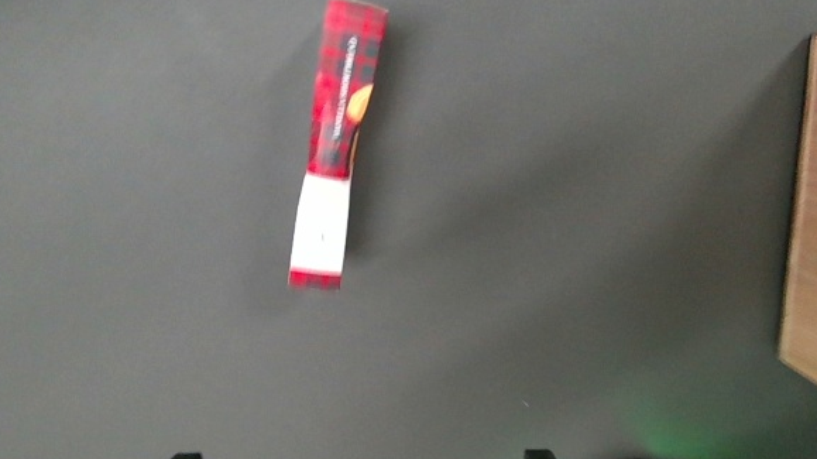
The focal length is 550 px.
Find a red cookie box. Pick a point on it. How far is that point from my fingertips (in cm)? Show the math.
Where the fingertips would meet: pixel (359, 454), depth ≈ 16.3 cm
Red cookie box: pixel (336, 144), depth ≈ 39.1 cm
Forward = object depth - fingertip depth = 39.1 - 16.3 = 22.8 cm
Right of the fingertips ≈ -3.4 cm
Down from the fingertips ≈ -14.8 cm
Straight-line distance = sqrt(forward^2 + right^2 + down^2) = sqrt(22.8^2 + (-3.4)^2 + (-14.8)^2) = 27.4 cm
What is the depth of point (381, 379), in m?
0.579
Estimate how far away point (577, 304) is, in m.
0.574
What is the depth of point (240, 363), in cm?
55.3
